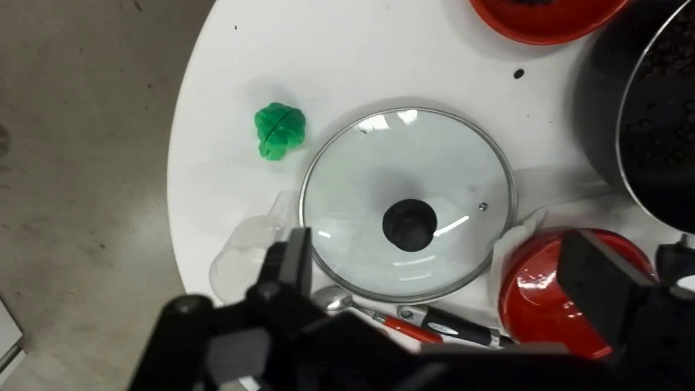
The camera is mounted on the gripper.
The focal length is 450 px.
what is distance of the spot at [413, 144] to the camera
Give it in centimetres. Approximately 49.1 cm.
Order the spot at [137, 198] and the spot at [156, 351] by distance to the camera: which is closest? The spot at [156, 351] is closer.
What is the depth value of the spot at [584, 143] (centimetres)? Its depth is about 45.0 cm.
